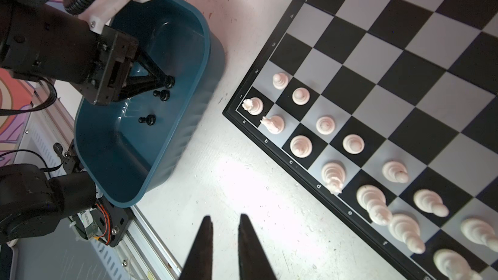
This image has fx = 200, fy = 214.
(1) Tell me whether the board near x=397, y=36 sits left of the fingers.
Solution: no
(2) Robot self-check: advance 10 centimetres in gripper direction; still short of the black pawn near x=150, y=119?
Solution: yes
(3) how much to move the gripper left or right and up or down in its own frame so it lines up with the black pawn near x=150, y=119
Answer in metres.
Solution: Shift 0.108 metres to the left and 0.062 metres down.
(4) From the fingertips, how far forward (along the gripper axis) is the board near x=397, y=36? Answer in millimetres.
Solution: Around 118 millimetres forward.
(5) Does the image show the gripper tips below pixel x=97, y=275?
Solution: No.
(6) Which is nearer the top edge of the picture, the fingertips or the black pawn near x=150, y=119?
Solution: The black pawn near x=150, y=119 is closer to the top edge than the fingertips.
